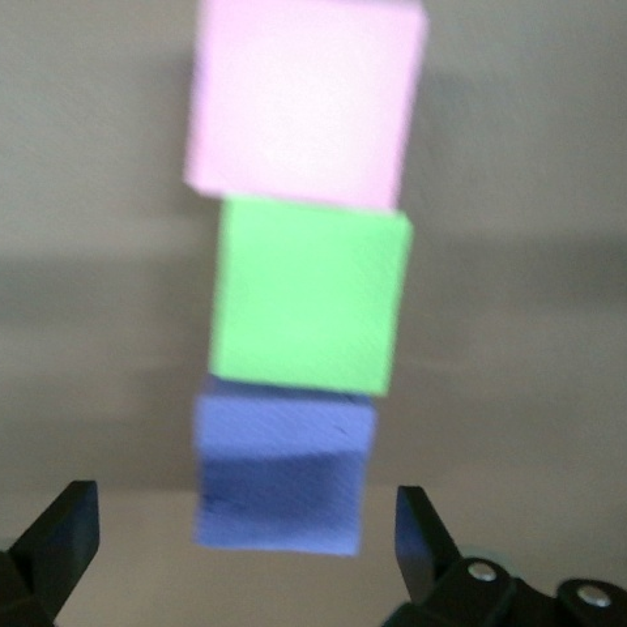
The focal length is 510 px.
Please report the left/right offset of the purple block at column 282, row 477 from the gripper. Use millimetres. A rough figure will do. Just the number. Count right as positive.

11

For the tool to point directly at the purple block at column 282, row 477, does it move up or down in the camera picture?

up

